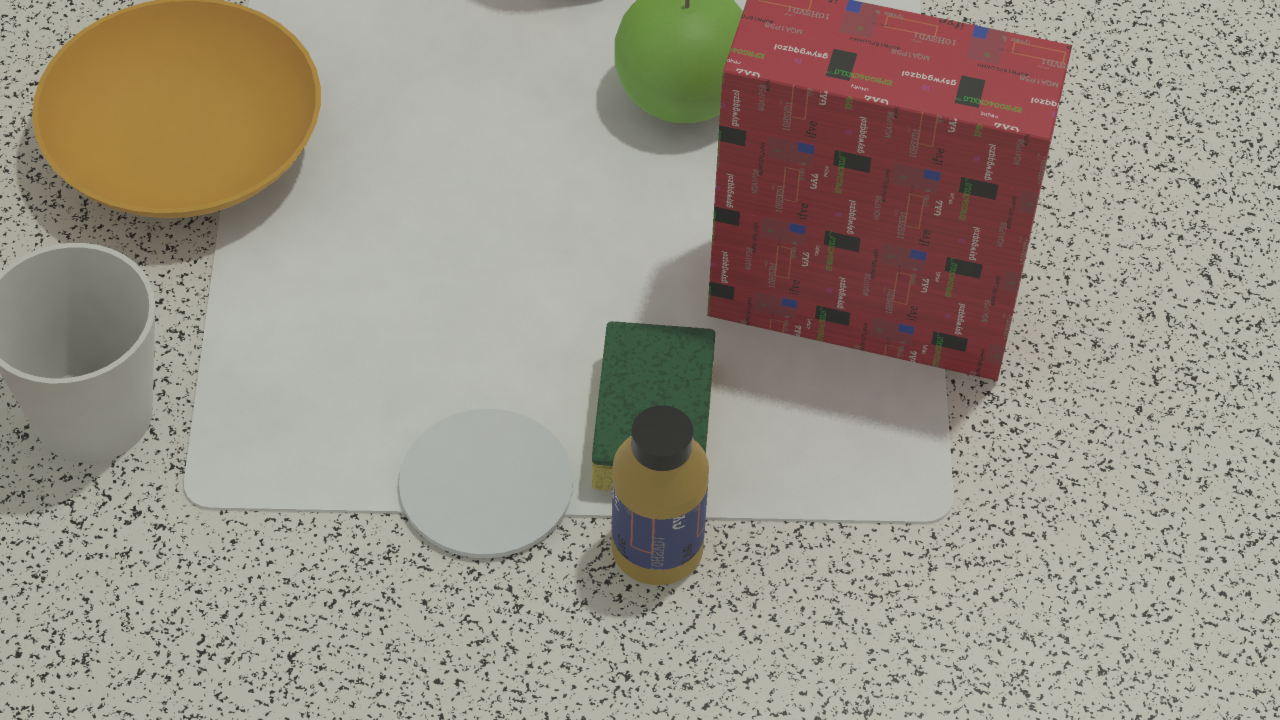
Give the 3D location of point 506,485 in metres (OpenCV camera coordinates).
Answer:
(-0.070, 0.066, 1.381)

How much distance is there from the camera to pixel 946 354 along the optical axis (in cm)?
142.3

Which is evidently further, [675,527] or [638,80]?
[638,80]

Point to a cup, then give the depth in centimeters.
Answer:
[75,335], 140.5 centimeters

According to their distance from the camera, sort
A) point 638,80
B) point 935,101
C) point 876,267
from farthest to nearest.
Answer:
point 638,80
point 876,267
point 935,101

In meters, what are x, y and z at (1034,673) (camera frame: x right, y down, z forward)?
(0.198, 0.158, 1.328)

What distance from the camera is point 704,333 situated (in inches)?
55.45

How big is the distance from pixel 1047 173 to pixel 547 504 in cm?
36.7

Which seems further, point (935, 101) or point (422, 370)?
point (422, 370)

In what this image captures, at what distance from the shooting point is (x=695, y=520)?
131.7 centimetres

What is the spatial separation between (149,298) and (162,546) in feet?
0.423

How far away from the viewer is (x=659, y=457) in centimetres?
127.3

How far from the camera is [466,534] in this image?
4.472ft

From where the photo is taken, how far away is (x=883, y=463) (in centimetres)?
139.8

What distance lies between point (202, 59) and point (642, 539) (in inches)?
16.99

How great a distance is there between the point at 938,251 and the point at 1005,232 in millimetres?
41

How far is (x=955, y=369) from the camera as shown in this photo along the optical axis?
56.37 inches

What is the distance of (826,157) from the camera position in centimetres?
132.2

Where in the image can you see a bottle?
(659, 498)
